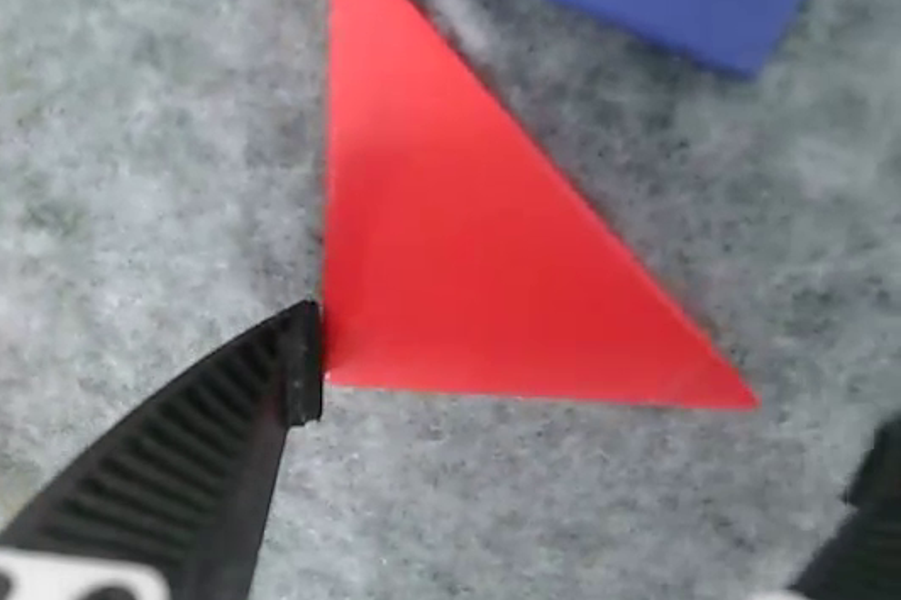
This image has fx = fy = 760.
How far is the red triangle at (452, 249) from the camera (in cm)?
11.6
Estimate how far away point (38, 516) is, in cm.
8.0
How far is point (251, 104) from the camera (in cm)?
11.8
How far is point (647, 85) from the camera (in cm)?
11.5
